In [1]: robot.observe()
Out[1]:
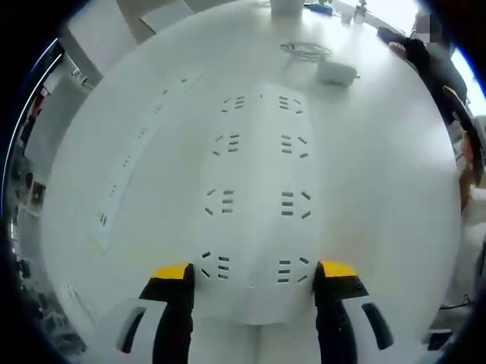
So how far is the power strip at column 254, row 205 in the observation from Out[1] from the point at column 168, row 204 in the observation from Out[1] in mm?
94 millimetres

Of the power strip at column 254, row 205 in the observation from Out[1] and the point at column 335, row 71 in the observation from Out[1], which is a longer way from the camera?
The point at column 335, row 71 in the observation from Out[1]

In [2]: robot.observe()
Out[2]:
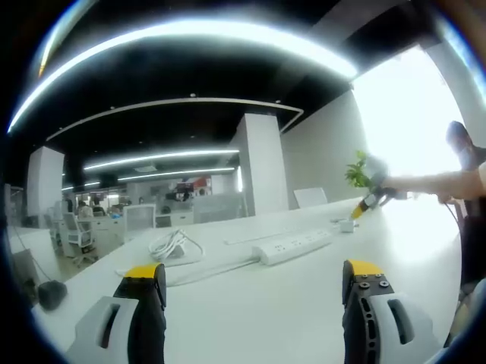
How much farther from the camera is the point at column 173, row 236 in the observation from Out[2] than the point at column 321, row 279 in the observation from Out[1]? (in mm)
370 millimetres

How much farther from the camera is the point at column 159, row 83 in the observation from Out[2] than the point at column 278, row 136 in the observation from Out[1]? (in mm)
1614 millimetres

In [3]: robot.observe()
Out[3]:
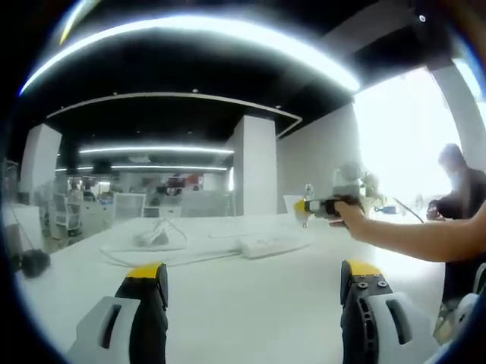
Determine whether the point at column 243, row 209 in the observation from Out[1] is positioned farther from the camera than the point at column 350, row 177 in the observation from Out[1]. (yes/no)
No

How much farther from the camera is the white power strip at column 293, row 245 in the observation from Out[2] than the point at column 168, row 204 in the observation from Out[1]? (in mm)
202 millimetres

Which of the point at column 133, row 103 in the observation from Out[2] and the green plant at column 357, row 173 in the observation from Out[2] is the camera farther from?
The point at column 133, row 103 in the observation from Out[2]

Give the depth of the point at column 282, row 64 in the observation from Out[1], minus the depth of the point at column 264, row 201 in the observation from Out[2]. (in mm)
-2819 millimetres

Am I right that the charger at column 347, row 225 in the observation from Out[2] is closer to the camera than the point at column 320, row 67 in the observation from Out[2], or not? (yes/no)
Yes

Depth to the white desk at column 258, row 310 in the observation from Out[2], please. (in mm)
170 millimetres

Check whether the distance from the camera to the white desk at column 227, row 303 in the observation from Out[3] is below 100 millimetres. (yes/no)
No

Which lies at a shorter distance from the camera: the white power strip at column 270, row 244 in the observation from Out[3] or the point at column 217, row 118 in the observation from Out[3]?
The white power strip at column 270, row 244 in the observation from Out[3]

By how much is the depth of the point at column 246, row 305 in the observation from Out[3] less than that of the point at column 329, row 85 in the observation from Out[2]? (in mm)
1941 millimetres

